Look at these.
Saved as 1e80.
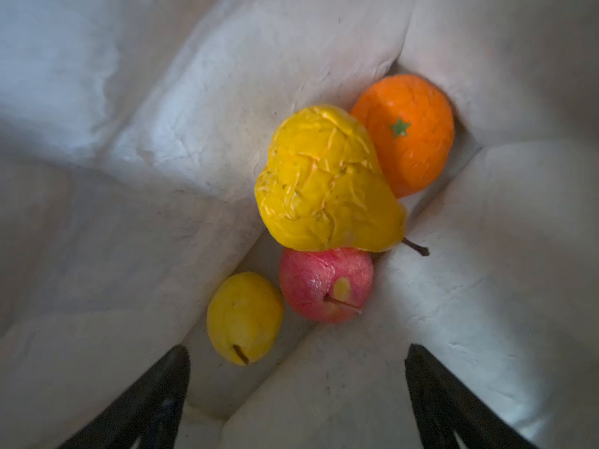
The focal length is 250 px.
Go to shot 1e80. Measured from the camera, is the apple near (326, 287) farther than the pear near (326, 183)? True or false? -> true
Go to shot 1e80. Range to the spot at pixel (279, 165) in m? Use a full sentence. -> The spot at pixel (279, 165) appears at a camera distance of 0.110 m.
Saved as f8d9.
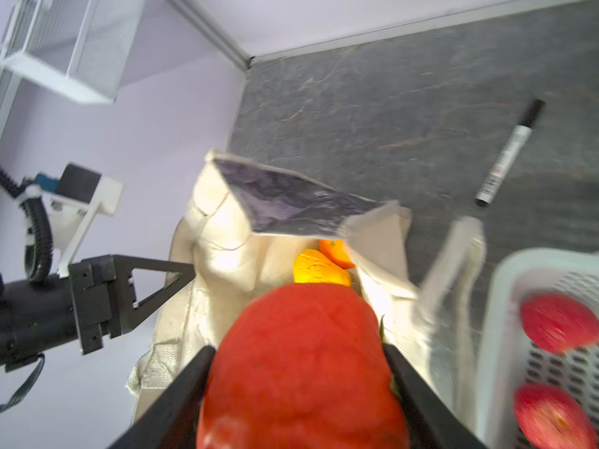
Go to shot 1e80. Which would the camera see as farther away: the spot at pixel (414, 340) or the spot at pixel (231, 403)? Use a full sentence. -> Out of the spot at pixel (414, 340) and the spot at pixel (231, 403), the one further from the camera is the spot at pixel (231, 403).
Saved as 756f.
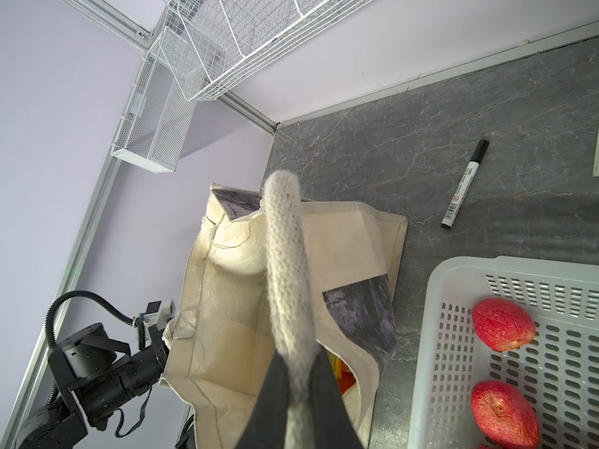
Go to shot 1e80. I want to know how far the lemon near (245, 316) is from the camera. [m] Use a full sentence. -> The camera sees the lemon near (245, 316) at a depth of 0.166 m.
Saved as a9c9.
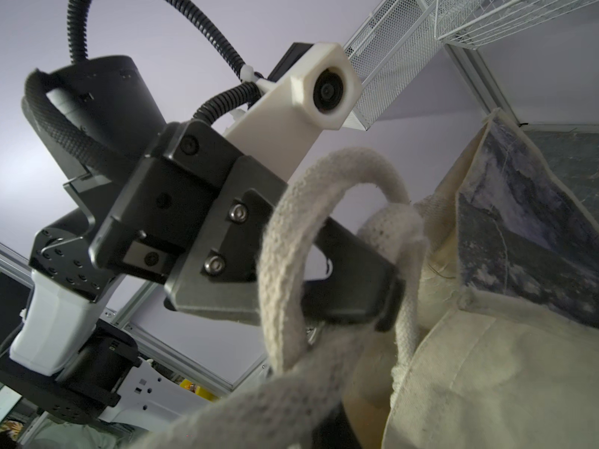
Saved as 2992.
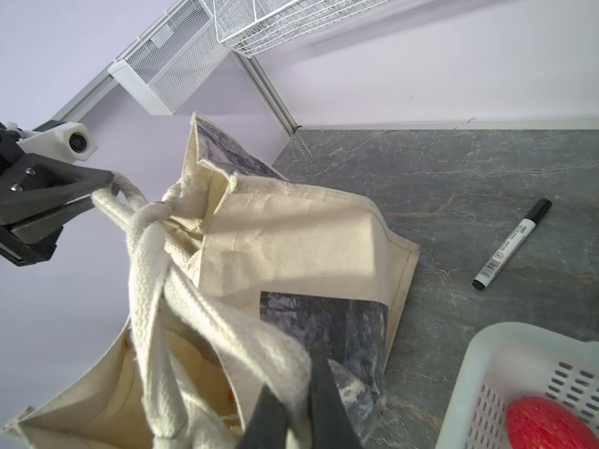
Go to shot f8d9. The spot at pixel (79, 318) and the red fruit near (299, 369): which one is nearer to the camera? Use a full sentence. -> The spot at pixel (79, 318) and the red fruit near (299, 369) differ in depth, and the closer of them is the red fruit near (299, 369).
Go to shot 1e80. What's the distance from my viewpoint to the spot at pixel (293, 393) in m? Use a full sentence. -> The estimated depth of the spot at pixel (293, 393) from the camera is 0.189 m.
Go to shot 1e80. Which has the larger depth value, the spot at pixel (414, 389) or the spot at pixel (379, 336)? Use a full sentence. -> Of the two, the spot at pixel (414, 389) and the spot at pixel (379, 336), the farther is the spot at pixel (379, 336).
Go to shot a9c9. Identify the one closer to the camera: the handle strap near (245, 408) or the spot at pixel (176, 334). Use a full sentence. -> Looking at the handle strap near (245, 408) and the spot at pixel (176, 334), what sits nearer the lens is the handle strap near (245, 408).
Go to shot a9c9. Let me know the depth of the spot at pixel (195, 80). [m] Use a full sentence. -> From the lens, the spot at pixel (195, 80) is about 0.510 m away.
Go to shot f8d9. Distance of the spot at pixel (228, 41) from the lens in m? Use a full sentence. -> The z-distance from the camera to the spot at pixel (228, 41) is 0.633 m.
